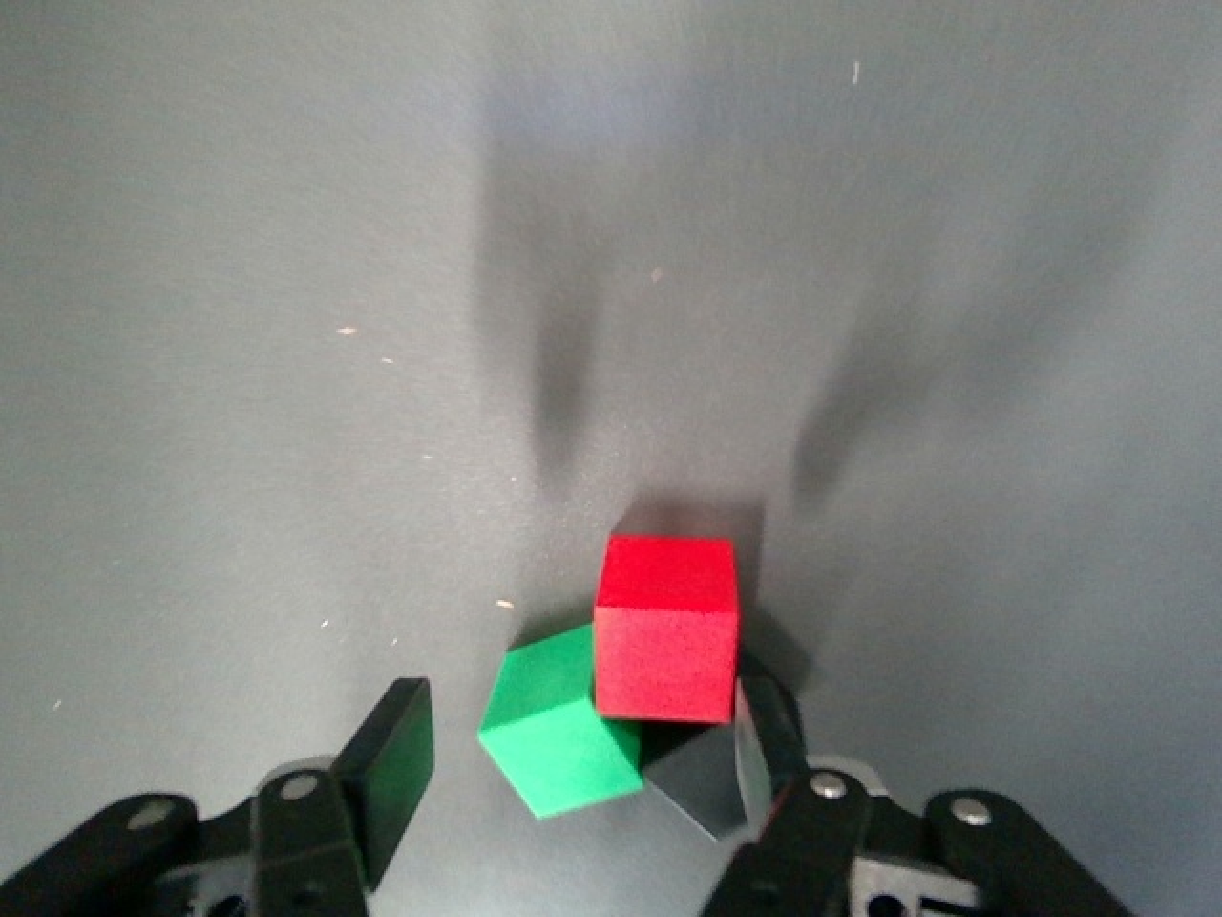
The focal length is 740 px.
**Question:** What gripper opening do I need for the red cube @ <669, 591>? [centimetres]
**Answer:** 3.2 centimetres

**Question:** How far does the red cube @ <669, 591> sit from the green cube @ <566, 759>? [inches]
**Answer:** 2.0 inches

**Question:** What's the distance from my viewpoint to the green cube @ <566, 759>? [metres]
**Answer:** 0.180 metres

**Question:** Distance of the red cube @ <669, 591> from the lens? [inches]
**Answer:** 6.8 inches

